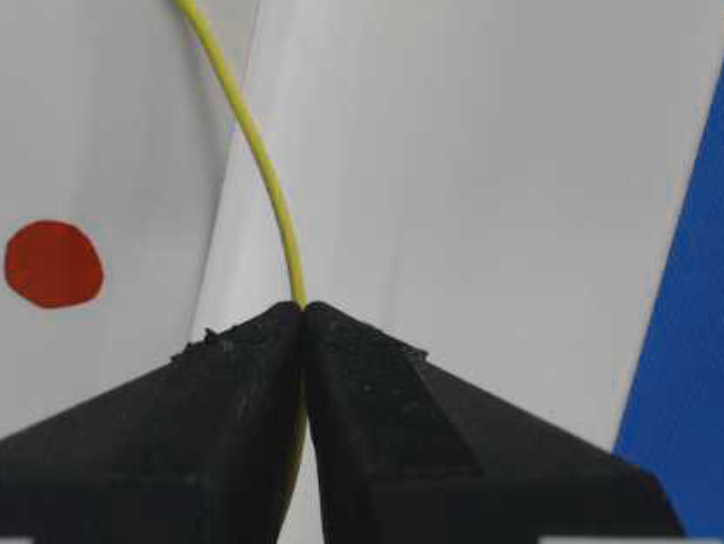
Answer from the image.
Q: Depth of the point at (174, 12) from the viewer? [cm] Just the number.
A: 18.0
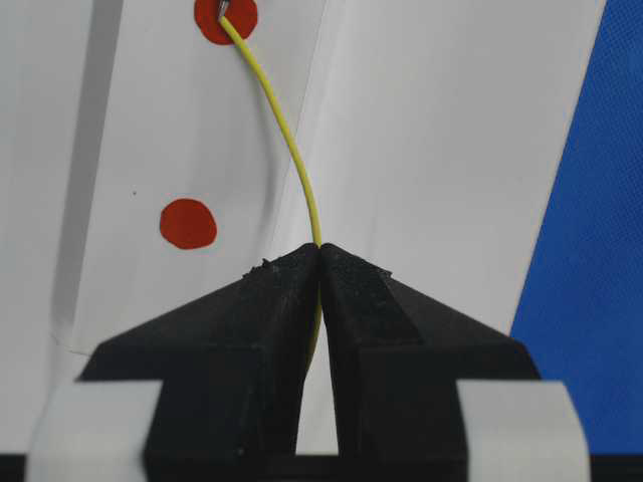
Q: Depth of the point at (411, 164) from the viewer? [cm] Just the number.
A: 20.6
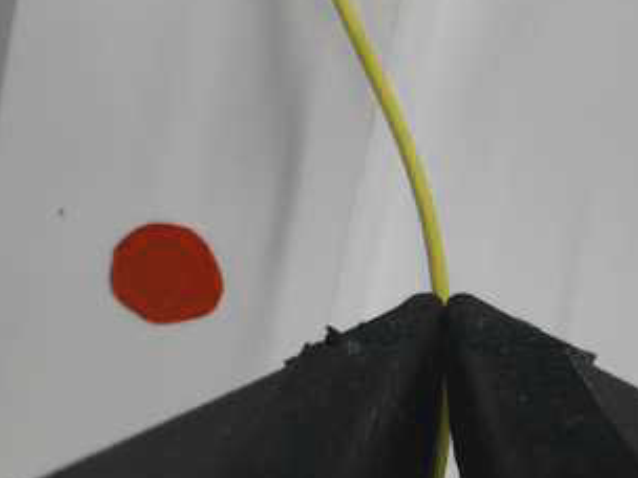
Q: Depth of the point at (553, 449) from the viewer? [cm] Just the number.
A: 9.2
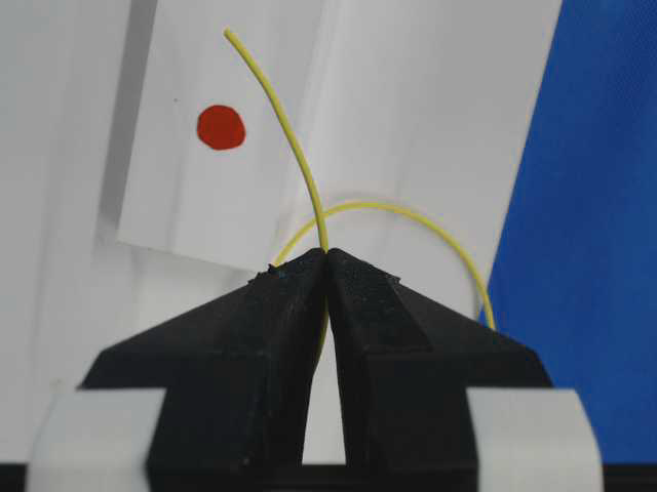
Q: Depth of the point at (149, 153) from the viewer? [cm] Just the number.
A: 22.4
